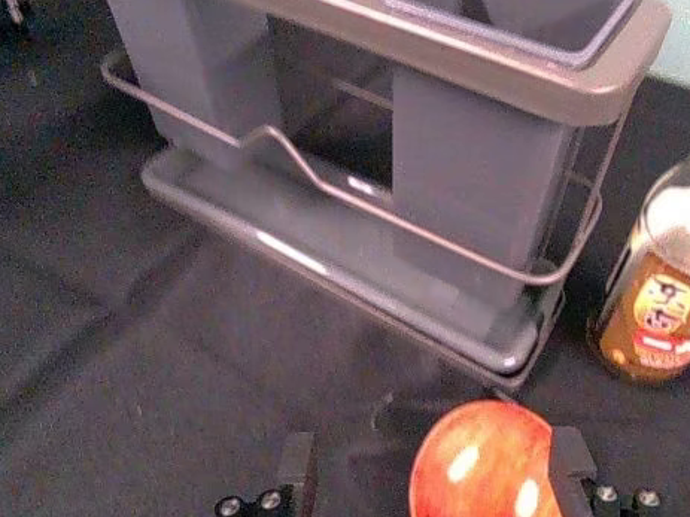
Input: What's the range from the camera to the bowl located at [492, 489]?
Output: 0.217 m
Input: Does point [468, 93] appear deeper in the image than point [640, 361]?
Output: No
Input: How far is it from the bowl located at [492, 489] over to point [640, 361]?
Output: 0.086 m
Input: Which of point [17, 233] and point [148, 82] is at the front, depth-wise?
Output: Point [148, 82]
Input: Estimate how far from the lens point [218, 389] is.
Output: 0.278 m
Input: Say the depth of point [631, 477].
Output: 0.241 m
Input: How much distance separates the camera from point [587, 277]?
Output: 0.303 m
